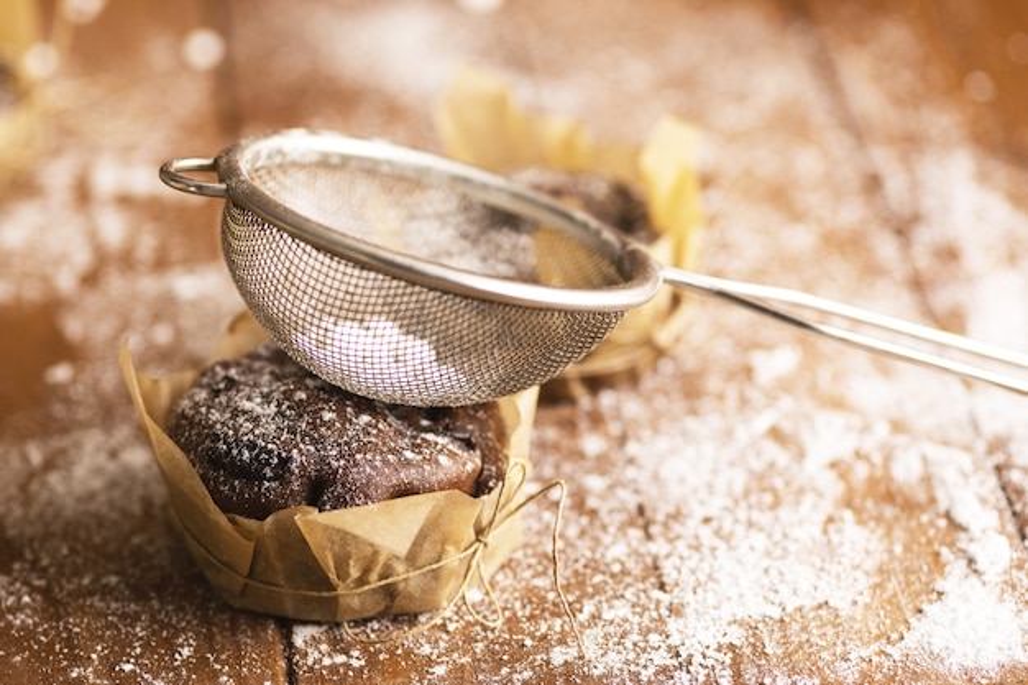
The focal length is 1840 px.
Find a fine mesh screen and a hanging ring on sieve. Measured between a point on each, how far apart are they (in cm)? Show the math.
Fine mesh screen: pixel (403, 311), depth ≈ 36.5 cm
Hanging ring on sieve: pixel (188, 181), depth ≈ 37.1 cm
Offset across the image ≈ 5.1 cm
Depth offset = 37.1 − 36.5 = 0.6 cm
Distance = √(offset across the image² + depth offset²) = √(5.1² + 0.6²) = 5.1 cm
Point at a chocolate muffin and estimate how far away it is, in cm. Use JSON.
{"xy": [322, 439], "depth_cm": 37.0}
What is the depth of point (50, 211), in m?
0.492
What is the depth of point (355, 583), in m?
0.369
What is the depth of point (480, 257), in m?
0.432
